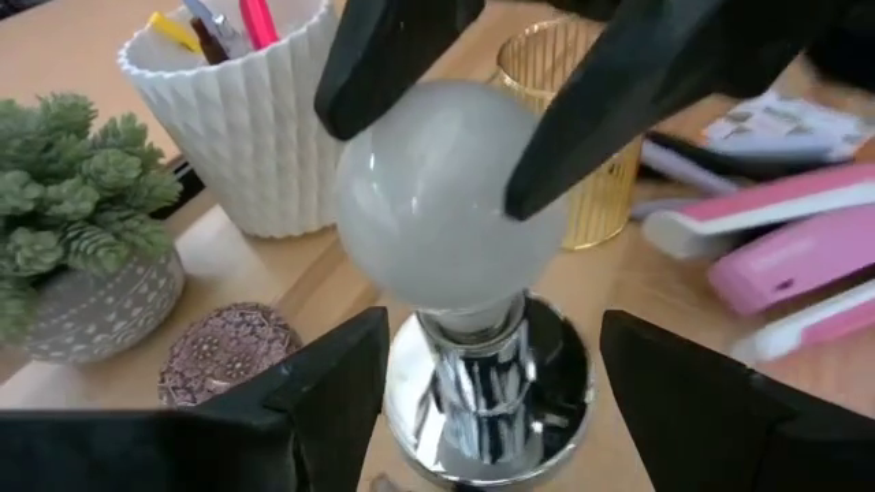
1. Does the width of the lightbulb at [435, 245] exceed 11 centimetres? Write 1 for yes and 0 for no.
0
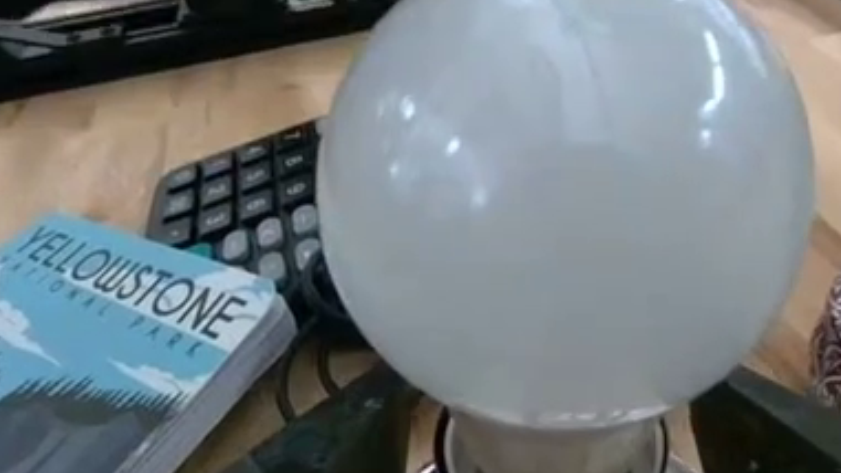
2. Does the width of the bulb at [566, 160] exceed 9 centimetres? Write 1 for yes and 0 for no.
0
